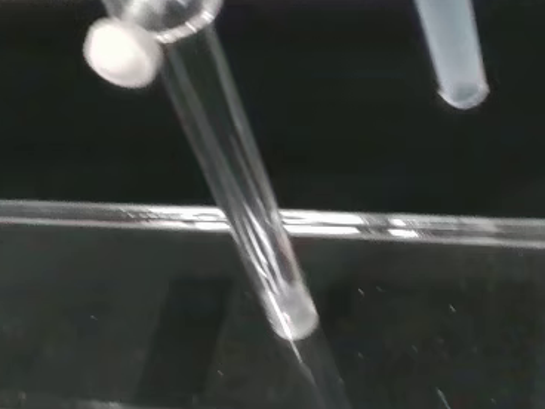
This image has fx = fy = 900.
Prompt: For the spot at x=208, y=344 and the spot at x=450, y=49, how much farther from the camera is the first in centimeters?
Response: Around 12.6 cm deeper.

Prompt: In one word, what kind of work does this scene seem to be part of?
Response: Labwork

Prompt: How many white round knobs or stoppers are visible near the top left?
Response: There is one white round piece near the top left.

Prompt: What's the camera's distance to the spot at x=239, y=224 in centimeters?
Response: Its depth is about 26.6 cm.

Prompt: Say the depth of the spot at x=40, y=307. Answer in centimeters.
Response: 34.8 cm.

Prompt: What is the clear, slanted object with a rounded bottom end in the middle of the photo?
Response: A clear test tube

Prompt: I need to know which of the spot at x=538, y=397 and the spot at x=191, y=334 is farther from the camera.
Response: The spot at x=191, y=334 is further away.

